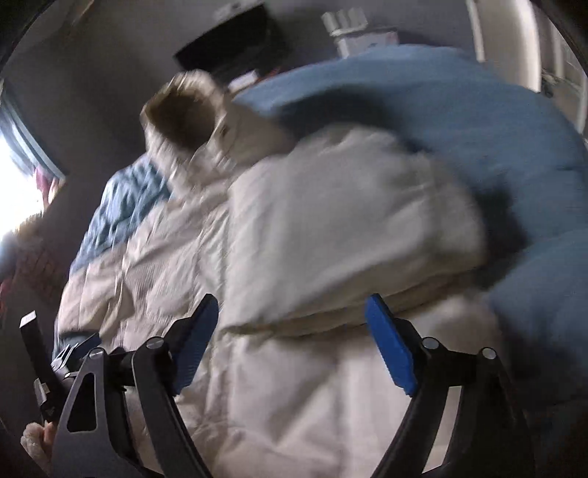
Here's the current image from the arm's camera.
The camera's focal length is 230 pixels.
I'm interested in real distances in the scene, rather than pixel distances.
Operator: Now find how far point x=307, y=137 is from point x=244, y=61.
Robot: about 133.0 centimetres
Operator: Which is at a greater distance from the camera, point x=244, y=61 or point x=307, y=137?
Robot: point x=244, y=61
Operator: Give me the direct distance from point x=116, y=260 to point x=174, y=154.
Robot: about 27.3 centimetres
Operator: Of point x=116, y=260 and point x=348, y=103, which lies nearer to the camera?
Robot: point x=348, y=103
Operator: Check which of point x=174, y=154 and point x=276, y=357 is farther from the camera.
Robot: point x=174, y=154
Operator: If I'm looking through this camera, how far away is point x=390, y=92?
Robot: about 28.4 centimetres
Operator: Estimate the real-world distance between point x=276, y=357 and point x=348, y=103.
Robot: about 38.5 centimetres
